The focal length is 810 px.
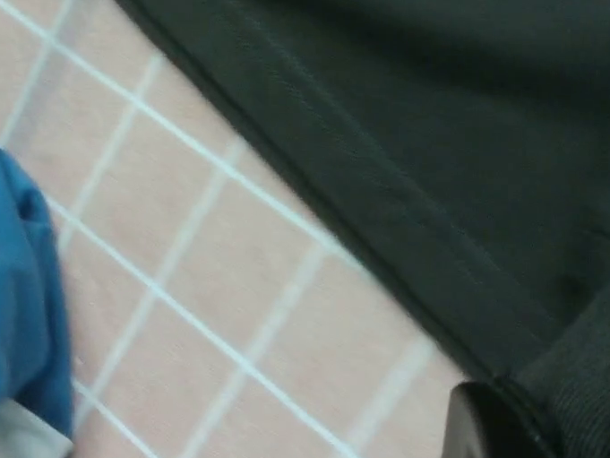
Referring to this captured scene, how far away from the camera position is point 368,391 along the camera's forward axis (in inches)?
9.16

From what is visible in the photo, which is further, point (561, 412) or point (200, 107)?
point (200, 107)

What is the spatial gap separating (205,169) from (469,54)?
8.7cm

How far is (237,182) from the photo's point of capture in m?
0.245

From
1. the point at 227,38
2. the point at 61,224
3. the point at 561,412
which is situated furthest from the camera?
the point at 61,224

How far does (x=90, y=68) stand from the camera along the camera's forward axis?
10.36 inches

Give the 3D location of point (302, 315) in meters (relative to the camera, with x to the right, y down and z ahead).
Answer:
(-0.001, 0.026, 0.239)

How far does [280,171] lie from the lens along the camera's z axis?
0.236 m

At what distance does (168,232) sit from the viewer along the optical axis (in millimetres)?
254

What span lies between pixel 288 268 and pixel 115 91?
0.082 m

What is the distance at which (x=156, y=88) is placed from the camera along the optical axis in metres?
0.254

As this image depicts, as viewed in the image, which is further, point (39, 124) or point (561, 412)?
point (39, 124)

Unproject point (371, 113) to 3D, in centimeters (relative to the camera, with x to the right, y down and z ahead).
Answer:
(1.8, -3.1, 22.1)

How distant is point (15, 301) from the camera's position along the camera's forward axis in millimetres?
241

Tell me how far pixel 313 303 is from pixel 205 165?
0.054 m

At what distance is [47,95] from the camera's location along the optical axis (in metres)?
0.269

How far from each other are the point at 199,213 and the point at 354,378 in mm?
69

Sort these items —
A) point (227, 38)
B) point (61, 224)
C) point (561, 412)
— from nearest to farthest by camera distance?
1. point (561, 412)
2. point (227, 38)
3. point (61, 224)

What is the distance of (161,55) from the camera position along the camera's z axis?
0.253m

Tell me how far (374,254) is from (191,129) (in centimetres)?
7.3

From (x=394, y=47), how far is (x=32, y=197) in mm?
131

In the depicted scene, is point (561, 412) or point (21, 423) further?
point (21, 423)

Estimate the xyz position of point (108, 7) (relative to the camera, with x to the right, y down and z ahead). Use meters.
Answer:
(-0.064, -0.072, 0.260)
